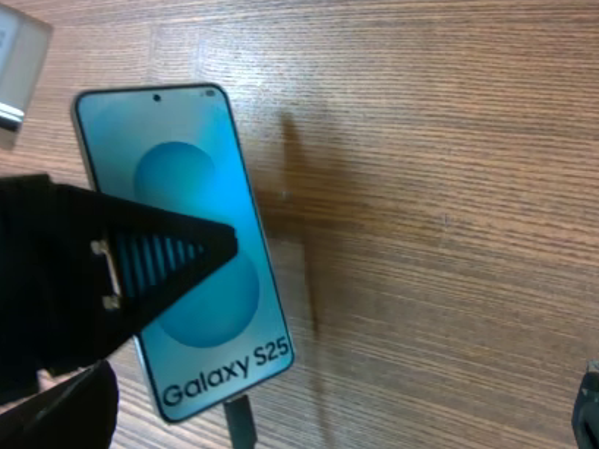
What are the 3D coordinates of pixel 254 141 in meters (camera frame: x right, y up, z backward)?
(-0.024, 0.046, -0.266)

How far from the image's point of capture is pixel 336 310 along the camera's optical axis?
246mm

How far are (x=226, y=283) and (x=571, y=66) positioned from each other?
0.178 metres

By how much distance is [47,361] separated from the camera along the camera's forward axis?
15.3 cm

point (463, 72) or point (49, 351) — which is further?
point (463, 72)

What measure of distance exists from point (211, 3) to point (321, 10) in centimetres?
7.1

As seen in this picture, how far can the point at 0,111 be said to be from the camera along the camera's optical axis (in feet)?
0.525

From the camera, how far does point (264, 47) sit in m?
0.263

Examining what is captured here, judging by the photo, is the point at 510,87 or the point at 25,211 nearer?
the point at 25,211

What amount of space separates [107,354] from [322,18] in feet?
0.617

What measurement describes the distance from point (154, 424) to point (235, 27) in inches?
9.55

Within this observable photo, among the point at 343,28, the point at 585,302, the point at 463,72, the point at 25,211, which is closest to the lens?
the point at 25,211

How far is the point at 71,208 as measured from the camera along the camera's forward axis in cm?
16.2

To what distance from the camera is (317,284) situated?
0.822 feet

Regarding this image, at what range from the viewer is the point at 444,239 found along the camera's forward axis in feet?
0.723

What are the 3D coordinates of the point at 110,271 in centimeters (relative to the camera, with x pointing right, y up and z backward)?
(-6.5, -1.6, -17.2)

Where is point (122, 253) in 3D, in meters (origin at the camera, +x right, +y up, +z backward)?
(-0.063, -0.010, -0.177)

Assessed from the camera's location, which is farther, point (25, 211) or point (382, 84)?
point (382, 84)

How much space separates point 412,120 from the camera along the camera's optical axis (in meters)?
0.226

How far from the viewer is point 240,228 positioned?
218 millimetres

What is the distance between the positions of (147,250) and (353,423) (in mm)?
139

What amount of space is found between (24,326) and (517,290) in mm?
188

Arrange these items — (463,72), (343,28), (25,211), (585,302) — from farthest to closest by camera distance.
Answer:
1. (343,28)
2. (463,72)
3. (585,302)
4. (25,211)
